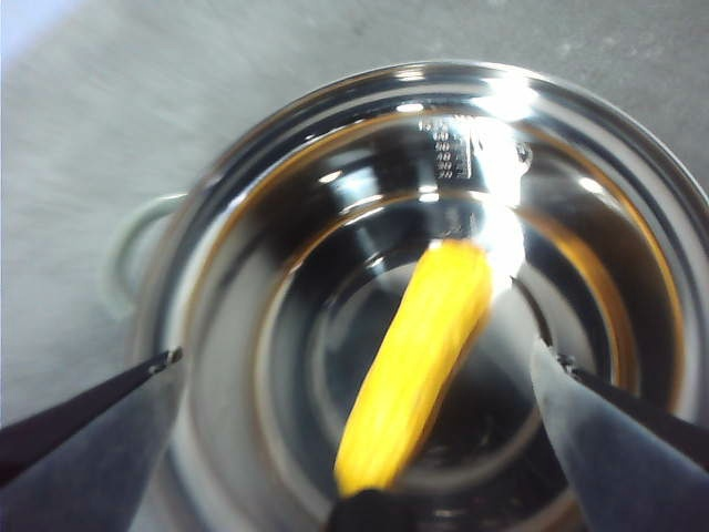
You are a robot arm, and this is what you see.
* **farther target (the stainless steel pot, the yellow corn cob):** the stainless steel pot
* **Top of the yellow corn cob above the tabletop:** 9cm
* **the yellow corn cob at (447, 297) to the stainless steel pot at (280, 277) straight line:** 9cm
